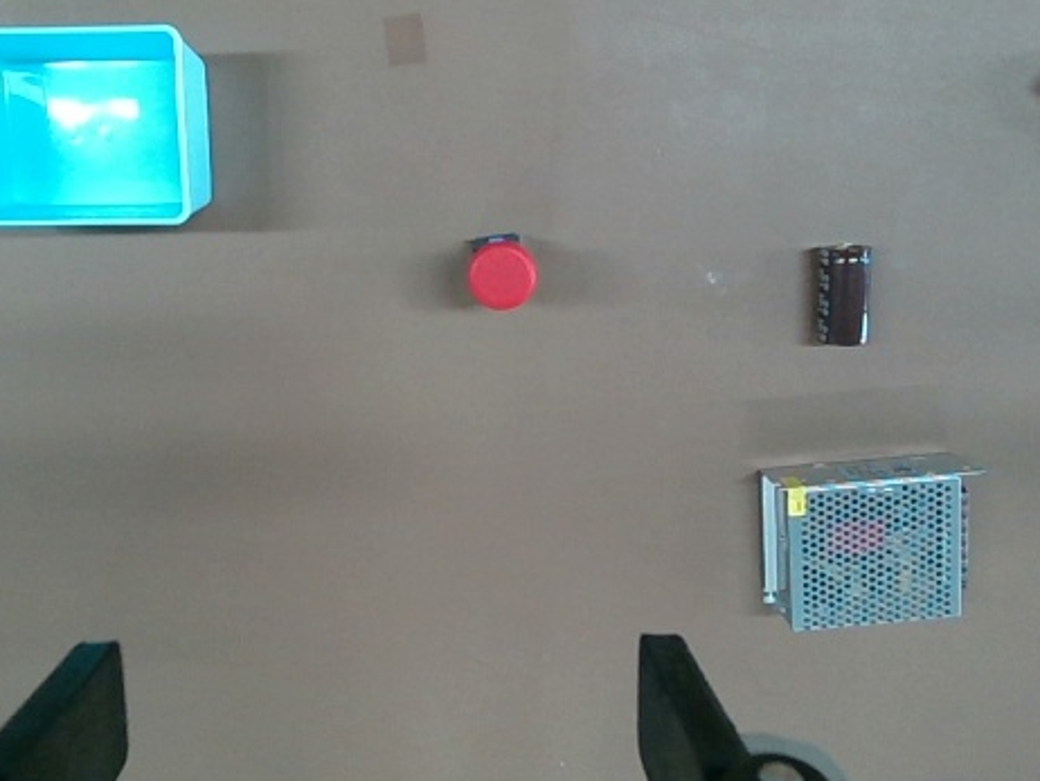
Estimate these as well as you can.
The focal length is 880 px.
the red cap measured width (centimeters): 3.8
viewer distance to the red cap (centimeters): 48.8
